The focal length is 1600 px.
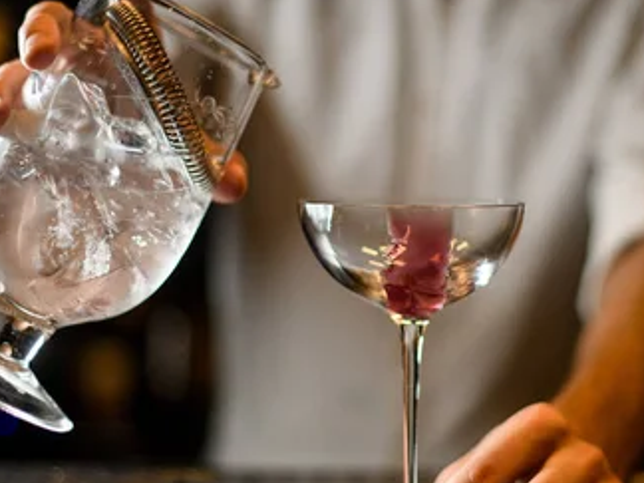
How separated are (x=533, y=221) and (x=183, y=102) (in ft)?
3.65

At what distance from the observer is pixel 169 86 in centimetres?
92

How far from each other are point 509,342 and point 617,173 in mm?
328

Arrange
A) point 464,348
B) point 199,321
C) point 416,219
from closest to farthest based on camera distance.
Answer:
point 416,219 → point 464,348 → point 199,321

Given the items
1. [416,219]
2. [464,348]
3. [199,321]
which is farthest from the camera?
[199,321]

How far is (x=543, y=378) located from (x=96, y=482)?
2.64ft

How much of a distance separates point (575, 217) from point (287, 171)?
0.37 meters

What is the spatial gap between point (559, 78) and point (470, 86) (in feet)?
0.37

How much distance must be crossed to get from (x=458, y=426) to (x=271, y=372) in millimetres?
248

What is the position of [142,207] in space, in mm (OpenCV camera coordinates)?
(-111, -21, 996)

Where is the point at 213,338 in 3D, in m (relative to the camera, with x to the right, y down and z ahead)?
(-0.19, 0.17, 2.86)

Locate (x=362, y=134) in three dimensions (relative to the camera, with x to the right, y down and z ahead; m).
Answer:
(0.05, -0.14, 2.02)

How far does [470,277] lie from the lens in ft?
3.33

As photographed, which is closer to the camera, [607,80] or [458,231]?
[458,231]

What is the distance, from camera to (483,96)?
2.01 m

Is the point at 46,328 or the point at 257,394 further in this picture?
the point at 257,394

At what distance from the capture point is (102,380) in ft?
9.55

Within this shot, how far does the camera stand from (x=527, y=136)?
78.9 inches

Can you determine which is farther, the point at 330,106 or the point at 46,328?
the point at 330,106

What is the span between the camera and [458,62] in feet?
6.68

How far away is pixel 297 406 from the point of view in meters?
2.03

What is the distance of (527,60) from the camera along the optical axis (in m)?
2.02

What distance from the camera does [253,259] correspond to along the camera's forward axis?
2011mm
